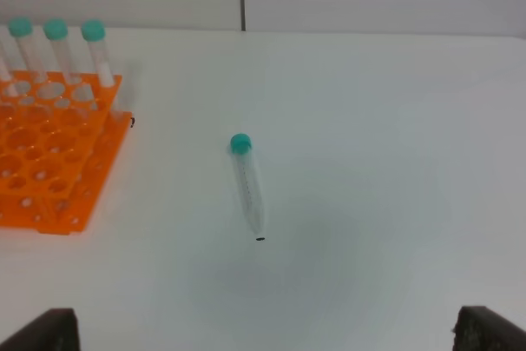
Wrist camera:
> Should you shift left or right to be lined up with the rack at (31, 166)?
Left!
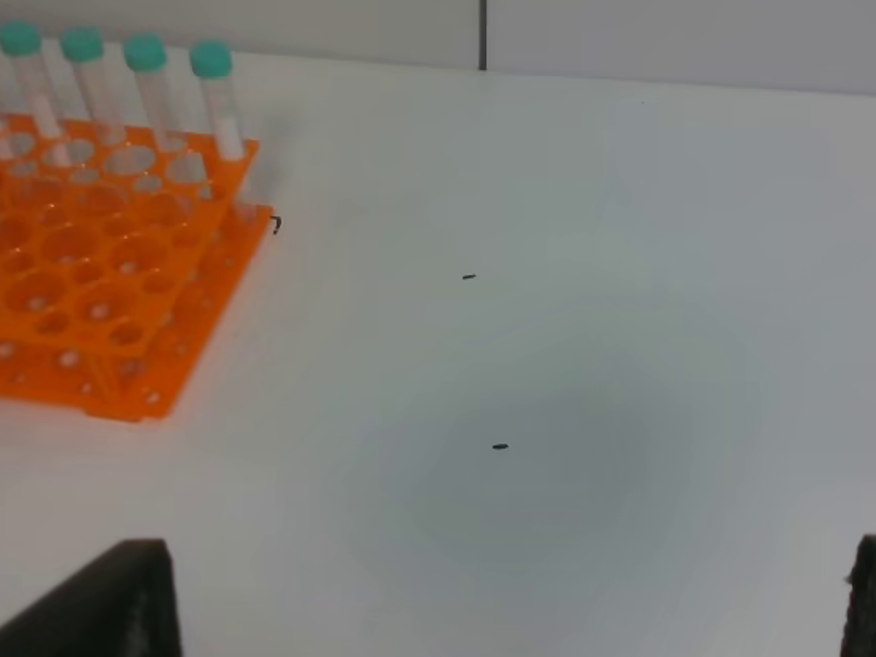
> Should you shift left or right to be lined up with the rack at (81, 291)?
Left!
